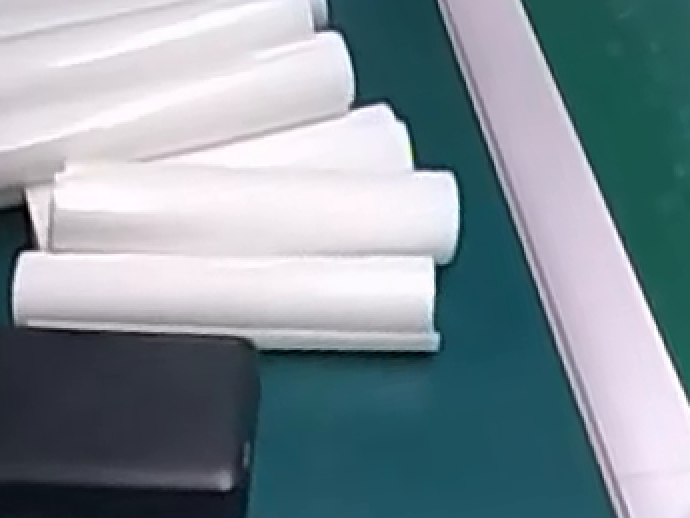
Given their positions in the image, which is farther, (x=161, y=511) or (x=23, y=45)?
(x=23, y=45)

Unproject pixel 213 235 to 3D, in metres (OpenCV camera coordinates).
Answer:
(-0.052, -0.009, 0.548)

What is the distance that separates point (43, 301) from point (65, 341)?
0.057ft

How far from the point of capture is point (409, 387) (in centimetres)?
54.4

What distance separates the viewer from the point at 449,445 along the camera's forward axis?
52.8 centimetres

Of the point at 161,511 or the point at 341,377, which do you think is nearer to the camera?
the point at 161,511

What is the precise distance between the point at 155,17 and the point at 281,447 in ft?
0.632

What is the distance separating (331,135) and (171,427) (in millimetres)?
143

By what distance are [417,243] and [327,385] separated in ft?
0.222

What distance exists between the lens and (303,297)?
0.544 meters

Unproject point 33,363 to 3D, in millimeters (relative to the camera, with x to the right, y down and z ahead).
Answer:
(-119, 40, 529)

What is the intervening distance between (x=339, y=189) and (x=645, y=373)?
14.68 inches

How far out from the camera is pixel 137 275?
0.540 meters

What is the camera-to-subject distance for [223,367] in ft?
1.769

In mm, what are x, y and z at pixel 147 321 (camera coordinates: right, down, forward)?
(-76, 24, 535)

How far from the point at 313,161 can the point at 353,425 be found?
11.3 centimetres

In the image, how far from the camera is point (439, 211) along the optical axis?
57.0 cm

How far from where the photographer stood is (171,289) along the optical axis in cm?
53.9

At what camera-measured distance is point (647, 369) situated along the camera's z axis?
2.878 ft

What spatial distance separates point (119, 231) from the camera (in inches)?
21.42
